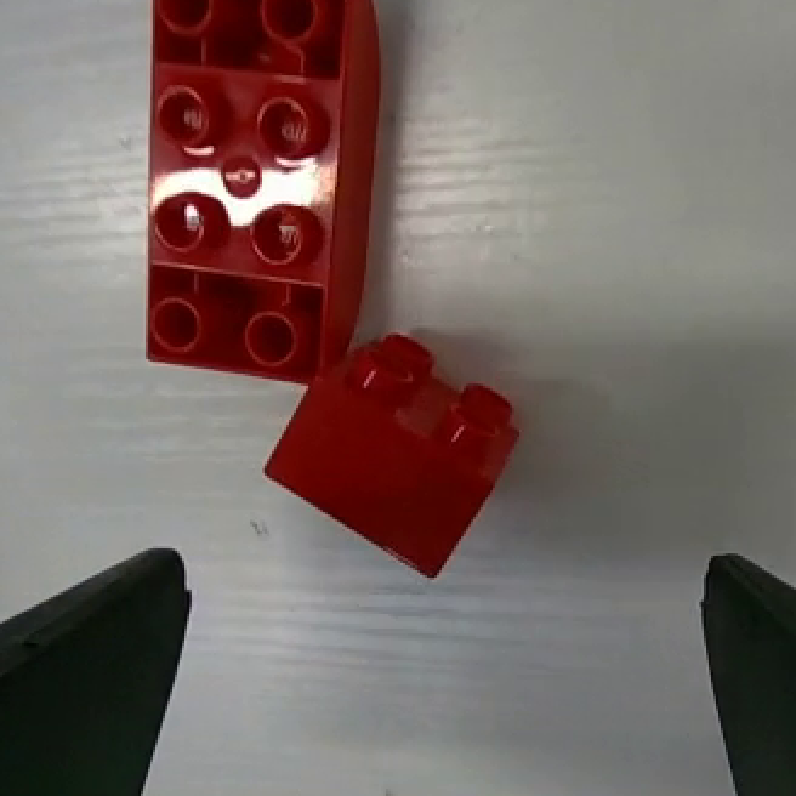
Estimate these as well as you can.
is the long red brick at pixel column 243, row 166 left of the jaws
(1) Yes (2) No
1
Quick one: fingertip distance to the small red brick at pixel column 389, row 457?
2.1 centimeters
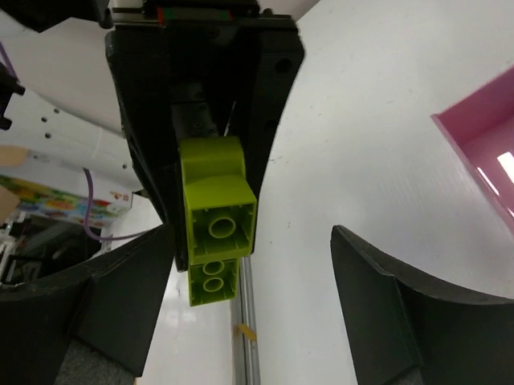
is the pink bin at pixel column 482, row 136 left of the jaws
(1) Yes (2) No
2
